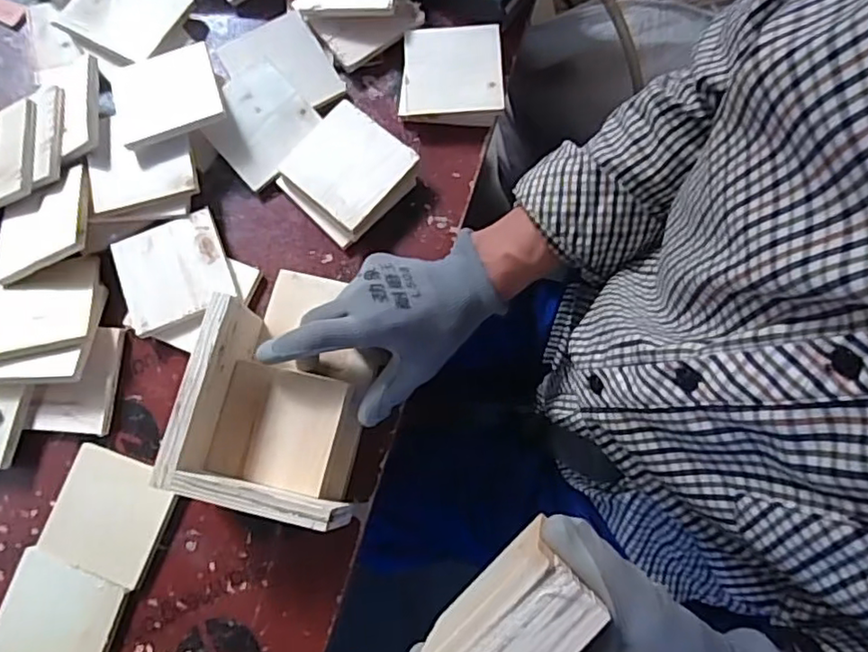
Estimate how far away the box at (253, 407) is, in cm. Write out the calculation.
Edge pixels: (160, 447), (358, 508)
True size ≈ 15.6 cm
Size in pixels = √((358 - 160)² + (508 - 447)²) = 207 px
Focal length ≈ 620 px
Depth = focal length × true size / size in pixels = 620 × 15.6 / 207 = 46.7 cm
